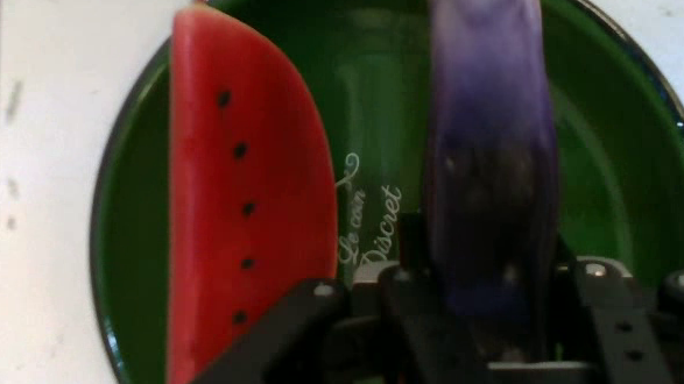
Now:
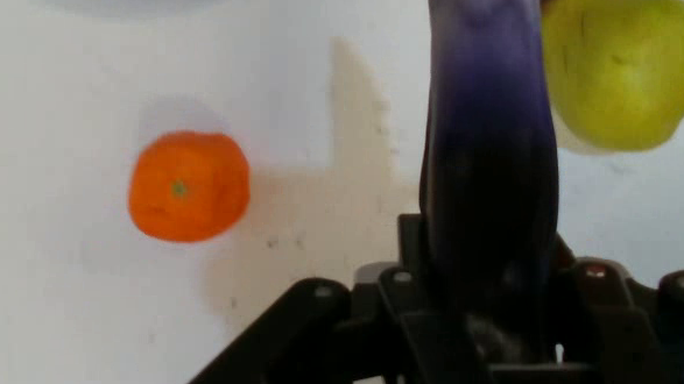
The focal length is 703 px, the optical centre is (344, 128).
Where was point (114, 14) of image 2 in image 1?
out of view
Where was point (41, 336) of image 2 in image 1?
out of view
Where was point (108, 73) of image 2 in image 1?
out of view
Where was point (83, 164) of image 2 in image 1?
out of view
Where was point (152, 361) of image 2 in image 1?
out of view
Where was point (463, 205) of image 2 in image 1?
moved
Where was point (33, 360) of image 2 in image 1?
out of view
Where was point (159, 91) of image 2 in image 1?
out of view
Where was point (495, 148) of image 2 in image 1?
moved
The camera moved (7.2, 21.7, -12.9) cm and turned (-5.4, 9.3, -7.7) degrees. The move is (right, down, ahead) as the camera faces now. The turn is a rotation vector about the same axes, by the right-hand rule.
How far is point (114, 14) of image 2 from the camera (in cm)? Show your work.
In image 1: out of view, so can't triangulate
Estimated depth ~ 40.8 cm
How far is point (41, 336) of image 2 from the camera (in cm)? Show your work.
In image 1: out of view, so can't triangulate
Estimated depth ~ 41.4 cm
